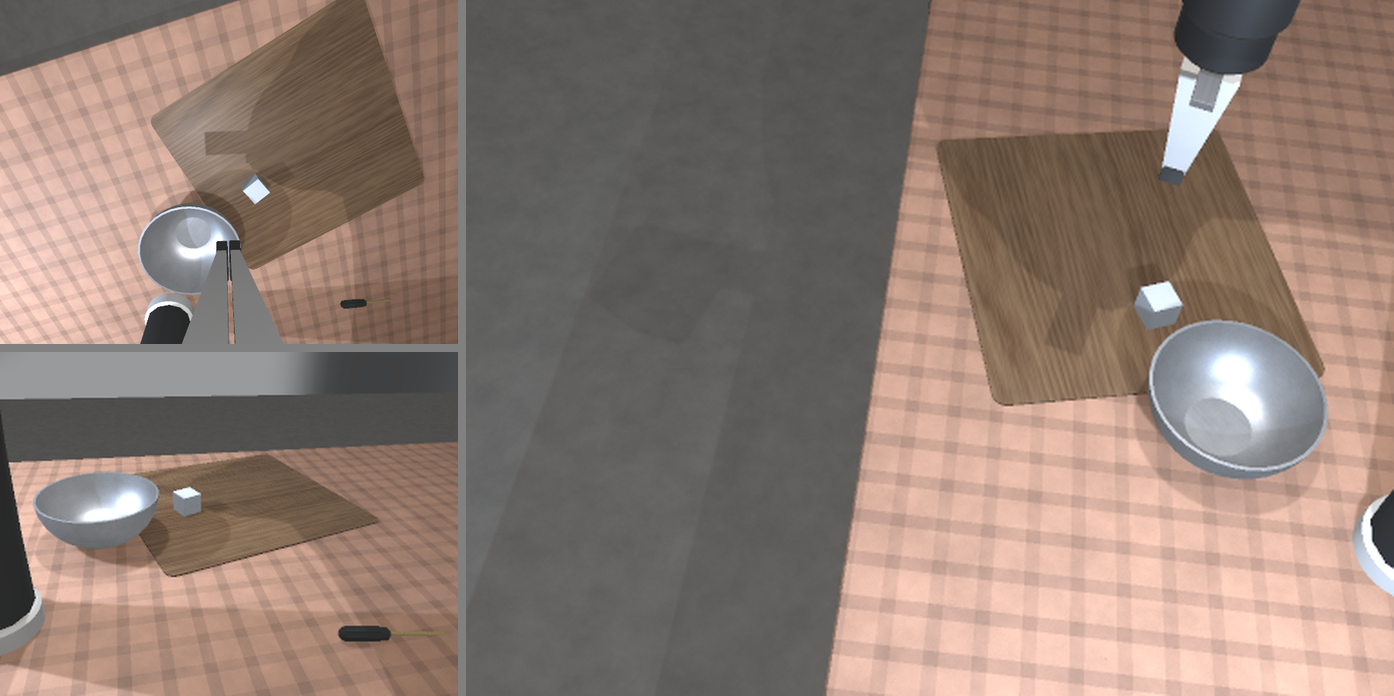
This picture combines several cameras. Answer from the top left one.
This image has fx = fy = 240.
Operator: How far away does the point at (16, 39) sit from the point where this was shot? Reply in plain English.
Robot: The camera sees the point at (16, 39) at a depth of 99.8 cm.
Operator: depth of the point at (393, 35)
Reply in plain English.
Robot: In this image, the depth of the point at (393, 35) is roughly 34.0 cm.
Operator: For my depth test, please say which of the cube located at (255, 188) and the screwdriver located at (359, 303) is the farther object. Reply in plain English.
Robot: Measured from the camera, the farther of the cube located at (255, 188) and the screwdriver located at (359, 303) is the screwdriver.
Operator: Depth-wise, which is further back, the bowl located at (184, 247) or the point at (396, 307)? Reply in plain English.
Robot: Of the bowl located at (184, 247) and the point at (396, 307), the more remote from the camera is the point at (396, 307).
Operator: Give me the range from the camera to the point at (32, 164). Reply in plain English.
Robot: The range from the camera to the point at (32, 164) is 36.5 cm.
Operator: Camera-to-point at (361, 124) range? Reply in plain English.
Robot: The camera is separated from the point at (361, 124) by 37.2 cm.
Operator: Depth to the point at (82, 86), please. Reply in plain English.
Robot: Along the camera's viewing axis, the point at (82, 86) is 33.7 cm out.
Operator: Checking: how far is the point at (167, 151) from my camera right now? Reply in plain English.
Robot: Measured from the camera, the point at (167, 151) is 37.0 cm away.
